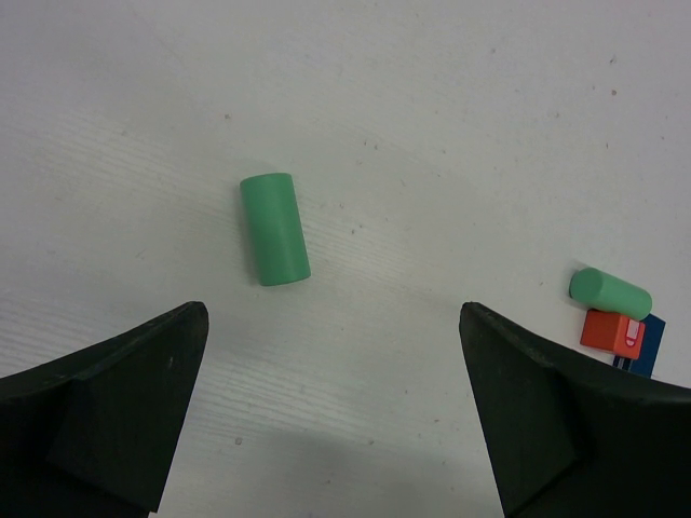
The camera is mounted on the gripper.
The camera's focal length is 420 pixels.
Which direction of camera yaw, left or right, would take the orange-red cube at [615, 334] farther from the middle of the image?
left
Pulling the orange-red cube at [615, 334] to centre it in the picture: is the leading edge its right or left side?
left
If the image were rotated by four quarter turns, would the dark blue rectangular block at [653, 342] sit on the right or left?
right
